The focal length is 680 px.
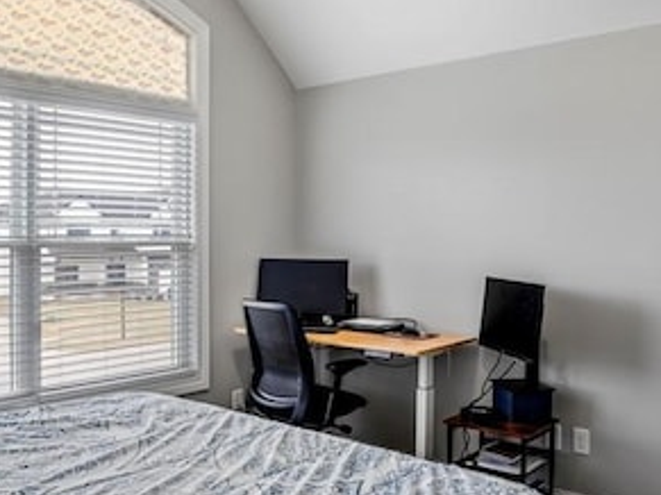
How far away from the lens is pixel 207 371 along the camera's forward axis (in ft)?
12.2

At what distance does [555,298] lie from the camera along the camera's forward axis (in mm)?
3308

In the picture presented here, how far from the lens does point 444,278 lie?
12.1 feet

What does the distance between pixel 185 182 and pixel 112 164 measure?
446mm

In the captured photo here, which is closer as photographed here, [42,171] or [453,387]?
[42,171]

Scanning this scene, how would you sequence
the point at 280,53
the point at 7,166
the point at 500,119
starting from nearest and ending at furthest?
the point at 7,166, the point at 500,119, the point at 280,53

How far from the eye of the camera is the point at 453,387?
12.0ft

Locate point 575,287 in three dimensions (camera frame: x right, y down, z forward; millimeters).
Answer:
(1120, 183, 3252)

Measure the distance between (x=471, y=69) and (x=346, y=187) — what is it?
972 mm

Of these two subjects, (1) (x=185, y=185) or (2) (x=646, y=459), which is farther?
(1) (x=185, y=185)

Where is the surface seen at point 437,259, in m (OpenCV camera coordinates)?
(0.56, 0.07, 3.70)

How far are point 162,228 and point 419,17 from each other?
1.71 meters

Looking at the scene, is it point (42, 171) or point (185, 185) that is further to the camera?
point (185, 185)

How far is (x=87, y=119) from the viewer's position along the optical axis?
10.5 ft

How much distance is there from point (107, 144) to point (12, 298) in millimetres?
878

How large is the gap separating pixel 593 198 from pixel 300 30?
184 centimetres

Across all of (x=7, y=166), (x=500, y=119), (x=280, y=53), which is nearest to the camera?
(x=7, y=166)

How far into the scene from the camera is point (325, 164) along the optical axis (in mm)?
4147

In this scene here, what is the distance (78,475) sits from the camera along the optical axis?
1.72 meters

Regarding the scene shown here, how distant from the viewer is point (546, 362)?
334 cm

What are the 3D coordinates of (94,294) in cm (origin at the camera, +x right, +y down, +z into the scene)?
(-116, 23, 327)

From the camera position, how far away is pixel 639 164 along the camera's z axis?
121 inches

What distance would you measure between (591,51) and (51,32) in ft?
8.07
